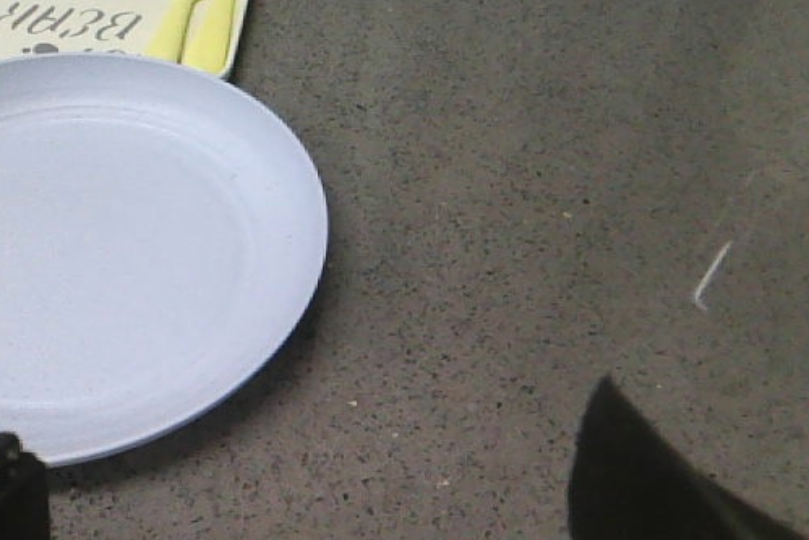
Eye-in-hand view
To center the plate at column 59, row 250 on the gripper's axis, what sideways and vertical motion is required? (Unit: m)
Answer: It's 0.107 m left and 0.049 m down in the gripper's frame.
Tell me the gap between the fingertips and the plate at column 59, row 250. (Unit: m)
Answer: I estimate 0.268 m.
